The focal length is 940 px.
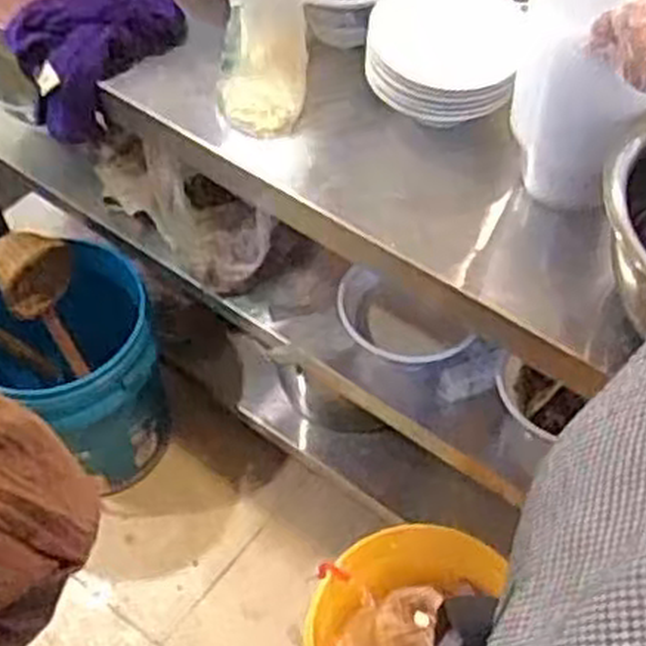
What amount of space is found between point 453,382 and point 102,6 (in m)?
0.603

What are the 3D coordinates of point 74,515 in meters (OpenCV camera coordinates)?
(-0.138, 0.107, 0.521)

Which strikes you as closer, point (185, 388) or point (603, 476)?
point (603, 476)

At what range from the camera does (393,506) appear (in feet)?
4.890

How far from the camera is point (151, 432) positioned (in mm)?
1572

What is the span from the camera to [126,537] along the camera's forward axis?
1546 millimetres

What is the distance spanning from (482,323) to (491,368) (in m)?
0.225

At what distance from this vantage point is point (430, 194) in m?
1.010

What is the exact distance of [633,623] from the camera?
25.4cm

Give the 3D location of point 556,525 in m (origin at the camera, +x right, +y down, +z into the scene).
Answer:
(0.080, 0.070, 0.315)

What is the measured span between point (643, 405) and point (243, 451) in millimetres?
1337

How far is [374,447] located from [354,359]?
0.295 m

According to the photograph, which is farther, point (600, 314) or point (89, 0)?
point (89, 0)

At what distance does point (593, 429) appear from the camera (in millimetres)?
333

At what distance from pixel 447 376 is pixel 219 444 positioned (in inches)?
23.56

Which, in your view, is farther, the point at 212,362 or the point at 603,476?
the point at 212,362

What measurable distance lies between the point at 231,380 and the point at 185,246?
1.302ft

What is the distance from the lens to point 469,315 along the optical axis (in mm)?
932

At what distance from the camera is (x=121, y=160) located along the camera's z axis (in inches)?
56.66

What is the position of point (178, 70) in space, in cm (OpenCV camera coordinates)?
(-16.9, -29.5, 112.4)

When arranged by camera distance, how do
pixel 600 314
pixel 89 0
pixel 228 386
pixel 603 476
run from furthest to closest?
pixel 228 386 → pixel 89 0 → pixel 600 314 → pixel 603 476

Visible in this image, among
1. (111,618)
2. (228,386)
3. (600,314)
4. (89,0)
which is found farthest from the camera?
(228,386)

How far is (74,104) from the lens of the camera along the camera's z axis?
113.0 centimetres
